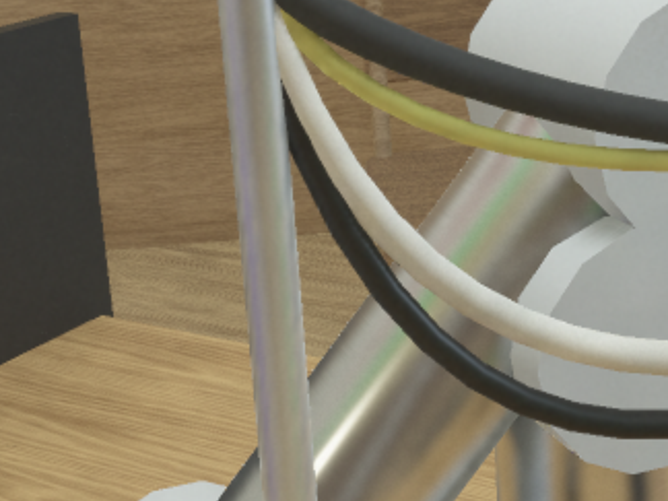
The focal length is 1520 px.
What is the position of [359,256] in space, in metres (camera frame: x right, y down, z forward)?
(0.006, 0.001, 0.371)

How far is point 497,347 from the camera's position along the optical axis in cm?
55.5

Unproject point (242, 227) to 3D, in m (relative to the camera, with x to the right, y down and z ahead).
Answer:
(-0.022, -0.005, 0.363)

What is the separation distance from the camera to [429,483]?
1.851 ft

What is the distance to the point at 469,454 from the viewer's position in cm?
56.7

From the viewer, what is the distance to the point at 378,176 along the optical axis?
2.32m

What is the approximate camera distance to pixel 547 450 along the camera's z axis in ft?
1.92

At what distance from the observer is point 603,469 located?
58.1 centimetres

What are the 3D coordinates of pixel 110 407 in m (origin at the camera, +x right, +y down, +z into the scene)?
(-0.141, 0.099, 0.952)

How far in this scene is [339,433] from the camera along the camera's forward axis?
56.0 cm

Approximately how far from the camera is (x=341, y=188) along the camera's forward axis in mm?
364

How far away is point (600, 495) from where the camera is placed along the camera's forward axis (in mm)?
585
